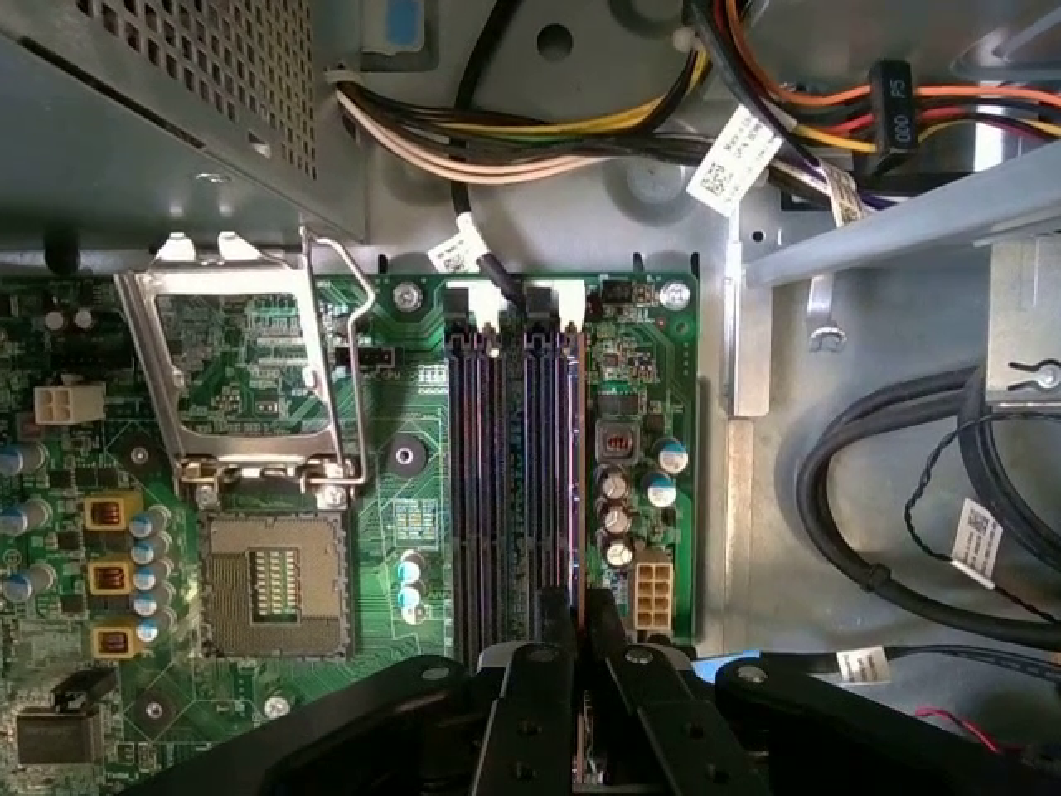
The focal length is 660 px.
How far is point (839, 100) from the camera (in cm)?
15.1
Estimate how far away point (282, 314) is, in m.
0.18
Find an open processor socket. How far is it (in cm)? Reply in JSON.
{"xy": [264, 579], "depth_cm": 18.4}
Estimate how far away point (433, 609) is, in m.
0.18
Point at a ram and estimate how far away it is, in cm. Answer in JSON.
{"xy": [576, 448], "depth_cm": 17.1}
